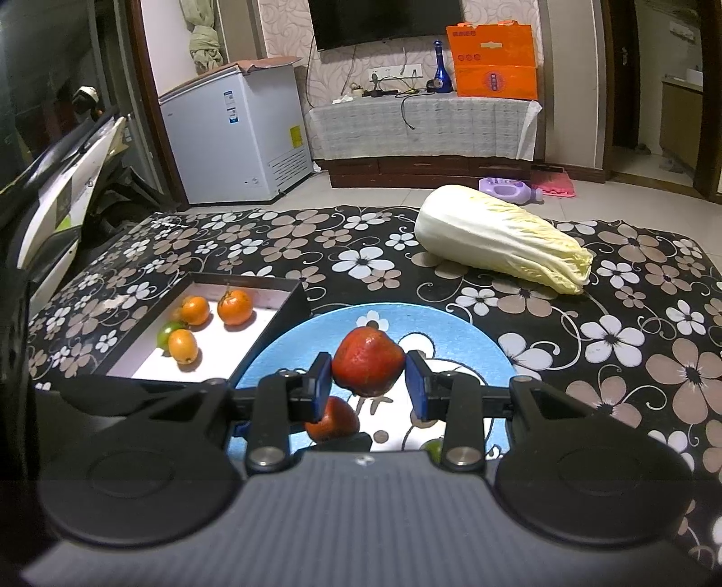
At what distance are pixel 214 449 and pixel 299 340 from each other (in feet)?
0.746

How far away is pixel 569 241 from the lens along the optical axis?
30.0cm

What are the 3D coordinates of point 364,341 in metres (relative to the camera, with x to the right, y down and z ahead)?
(-0.001, 0.027, 0.141)

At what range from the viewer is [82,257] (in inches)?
36.44

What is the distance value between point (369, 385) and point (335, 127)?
1.845 metres

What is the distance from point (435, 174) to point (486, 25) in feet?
2.767

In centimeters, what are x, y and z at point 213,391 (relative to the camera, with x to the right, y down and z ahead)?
(-4.2, 3.1, 8.1)

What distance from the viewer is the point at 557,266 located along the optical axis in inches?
11.78

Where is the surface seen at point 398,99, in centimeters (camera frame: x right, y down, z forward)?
(16.5, -91.9, 155.6)

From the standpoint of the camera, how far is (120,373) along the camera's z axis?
0.922 ft

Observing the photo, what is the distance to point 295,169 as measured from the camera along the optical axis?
2.127m

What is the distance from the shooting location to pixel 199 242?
1.836ft

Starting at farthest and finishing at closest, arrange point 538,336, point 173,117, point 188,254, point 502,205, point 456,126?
point 173,117, point 456,126, point 188,254, point 502,205, point 538,336

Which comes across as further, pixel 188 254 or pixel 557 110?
pixel 557 110

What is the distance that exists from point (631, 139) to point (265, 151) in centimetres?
312.4

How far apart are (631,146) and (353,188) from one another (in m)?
2.652

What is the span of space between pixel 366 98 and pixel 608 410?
1.966 meters

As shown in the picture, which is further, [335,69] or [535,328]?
[335,69]

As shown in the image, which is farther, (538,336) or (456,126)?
(456,126)

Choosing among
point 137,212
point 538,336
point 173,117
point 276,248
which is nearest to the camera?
point 538,336

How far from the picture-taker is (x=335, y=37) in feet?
5.662

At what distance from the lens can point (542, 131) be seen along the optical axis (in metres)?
1.631

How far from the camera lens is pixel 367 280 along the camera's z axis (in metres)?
0.387
